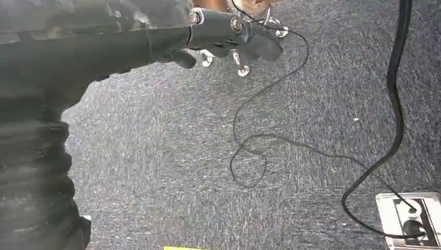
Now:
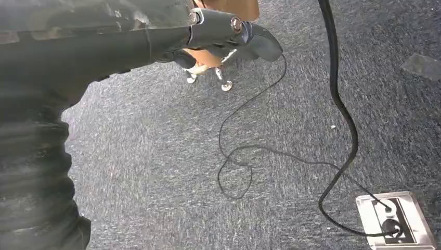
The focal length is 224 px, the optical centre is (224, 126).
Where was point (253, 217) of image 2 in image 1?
[265, 207]
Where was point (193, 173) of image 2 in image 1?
[205, 159]
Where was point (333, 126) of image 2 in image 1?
[355, 119]
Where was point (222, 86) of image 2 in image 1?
[239, 71]
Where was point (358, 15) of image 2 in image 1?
[393, 0]
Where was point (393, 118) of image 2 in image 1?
[425, 114]
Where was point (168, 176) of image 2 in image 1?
[179, 160]
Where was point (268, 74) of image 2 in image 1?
[288, 60]
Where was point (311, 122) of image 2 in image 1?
[332, 113]
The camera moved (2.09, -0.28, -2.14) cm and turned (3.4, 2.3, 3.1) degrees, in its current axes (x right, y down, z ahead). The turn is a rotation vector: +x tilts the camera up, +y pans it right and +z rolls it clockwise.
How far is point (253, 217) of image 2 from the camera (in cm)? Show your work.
In image 1: (265, 207)
Lens distortion: small
Without the rotation = (265, 207) rotated by (-3.4, -2.3, -3.1) degrees = (261, 220)
Shift in x = 261 - 253 = 8 px, too small to triangulate
Depth ≈ 64.2 cm
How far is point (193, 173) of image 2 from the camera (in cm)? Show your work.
In image 1: (205, 159)
Lens distortion: small
Without the rotation = (205, 159) rotated by (-3.4, -2.3, -3.1) degrees = (198, 174)
Shift in x = 198 - 193 = 5 px, too small to triangulate
Depth ≈ 81.5 cm
